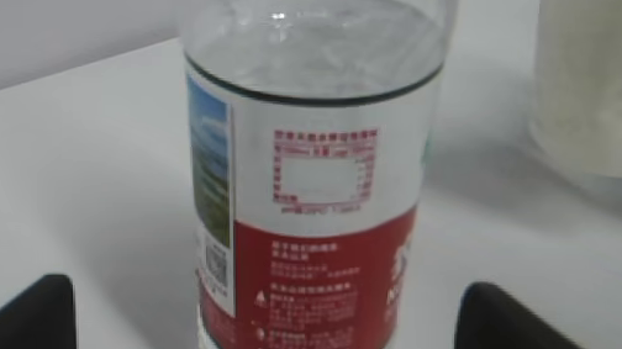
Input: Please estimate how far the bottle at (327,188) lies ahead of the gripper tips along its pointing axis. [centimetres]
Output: 1.6 cm
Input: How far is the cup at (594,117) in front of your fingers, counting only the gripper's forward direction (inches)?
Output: 4.7 in
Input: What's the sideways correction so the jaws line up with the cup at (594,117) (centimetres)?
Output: right by 12.2 cm
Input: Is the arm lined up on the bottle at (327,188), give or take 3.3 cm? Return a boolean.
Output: true
